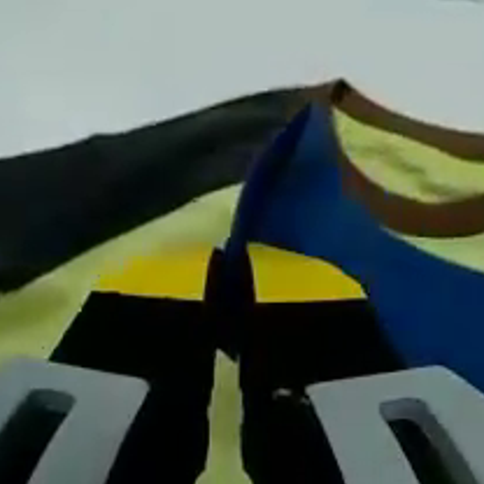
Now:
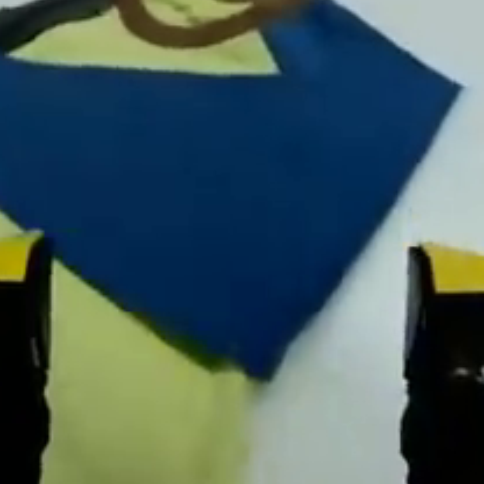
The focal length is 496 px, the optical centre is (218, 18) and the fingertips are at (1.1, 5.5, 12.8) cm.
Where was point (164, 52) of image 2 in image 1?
[415, 245]
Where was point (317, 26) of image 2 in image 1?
out of view
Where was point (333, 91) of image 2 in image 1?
out of view
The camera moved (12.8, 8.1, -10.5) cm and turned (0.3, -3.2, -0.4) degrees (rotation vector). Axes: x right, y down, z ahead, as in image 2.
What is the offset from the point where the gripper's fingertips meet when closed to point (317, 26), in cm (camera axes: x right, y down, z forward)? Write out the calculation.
Same point in image 1: out of view, so can't triangulate
Depth ≈ 26.3 cm
Right of the camera = (x - centre x) × depth / focal length = (317 - 218) × 26.3 / 496 = 5.2 cm
Down from the camera = (y - centre y) × depth / focal length = (26 - 18) × 26.3 / 496 = 0.4 cm
Offset = (right, down, depth) - fingertips = (5.2, 0.4, 26.3) - (1.1, 5.5, 12.8) = (4.1, -5.1, 13.5) cm
Between the fingers? no
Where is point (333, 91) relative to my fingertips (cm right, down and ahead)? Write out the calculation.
Same point in image 1: out of view, so can't triangulate
Depth ≈ 22.6 cm
Right of the camera ≈ 5.4 cm
Down from the camera ≈ 3.5 cm
Offset = (right, down, depth) - fingertips = (5.4, 3.5, 22.6) - (1.1, 5.5, 12.8) = (4.3, -2.0, 9.8) cm
Between the fingers? no
